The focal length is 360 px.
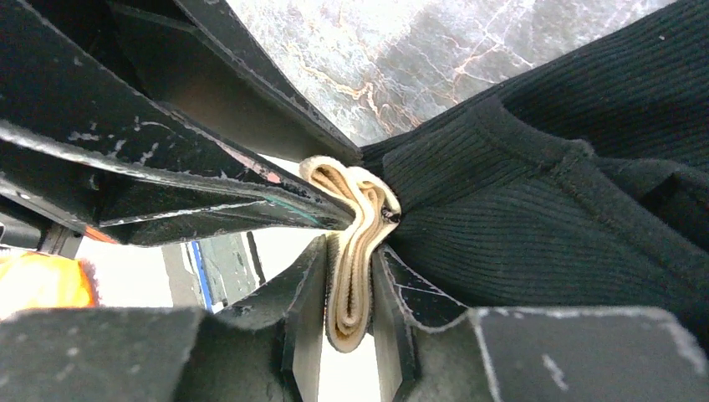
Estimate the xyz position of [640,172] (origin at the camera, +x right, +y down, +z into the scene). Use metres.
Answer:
(0.067, -0.007, 0.084)

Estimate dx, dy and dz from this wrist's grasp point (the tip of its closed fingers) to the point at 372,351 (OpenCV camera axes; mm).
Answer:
(10, 49, 10)

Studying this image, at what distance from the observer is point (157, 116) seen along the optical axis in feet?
0.254

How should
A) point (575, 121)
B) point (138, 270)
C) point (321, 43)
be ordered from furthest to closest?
point (138, 270)
point (321, 43)
point (575, 121)

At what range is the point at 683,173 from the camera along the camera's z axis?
0.080m

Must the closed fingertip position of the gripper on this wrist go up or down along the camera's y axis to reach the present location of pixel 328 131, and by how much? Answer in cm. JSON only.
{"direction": "up", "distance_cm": 4.1}

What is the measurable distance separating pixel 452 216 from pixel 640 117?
0.053m

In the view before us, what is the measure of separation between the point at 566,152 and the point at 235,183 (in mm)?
83

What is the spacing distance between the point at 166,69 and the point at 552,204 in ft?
0.364

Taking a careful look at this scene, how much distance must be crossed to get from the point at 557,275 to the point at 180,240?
117 mm

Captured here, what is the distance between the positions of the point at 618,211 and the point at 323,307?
0.091 metres

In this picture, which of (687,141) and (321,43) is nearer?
(687,141)

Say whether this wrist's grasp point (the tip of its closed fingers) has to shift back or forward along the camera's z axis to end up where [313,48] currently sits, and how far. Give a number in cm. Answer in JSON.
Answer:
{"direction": "forward", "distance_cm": 3.1}

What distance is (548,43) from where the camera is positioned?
112 millimetres

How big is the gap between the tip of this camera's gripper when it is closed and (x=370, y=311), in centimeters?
3.2

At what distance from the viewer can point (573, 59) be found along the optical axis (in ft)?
0.307

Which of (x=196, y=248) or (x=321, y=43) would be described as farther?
(x=196, y=248)

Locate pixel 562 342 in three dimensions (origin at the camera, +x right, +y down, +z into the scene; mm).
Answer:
(19, 13, 32)

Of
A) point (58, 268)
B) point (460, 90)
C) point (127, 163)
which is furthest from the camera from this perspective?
point (58, 268)

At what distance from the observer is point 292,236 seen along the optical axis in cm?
19.4

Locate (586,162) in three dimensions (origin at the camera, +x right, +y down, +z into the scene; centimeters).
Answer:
(5.6, -0.9, 8.6)

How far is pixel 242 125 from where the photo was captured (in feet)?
0.404

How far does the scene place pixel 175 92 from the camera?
0.111 m

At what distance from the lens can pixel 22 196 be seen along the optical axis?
0.079m

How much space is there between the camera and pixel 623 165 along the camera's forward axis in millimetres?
87

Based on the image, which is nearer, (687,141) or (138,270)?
(687,141)

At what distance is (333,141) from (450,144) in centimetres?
4.3
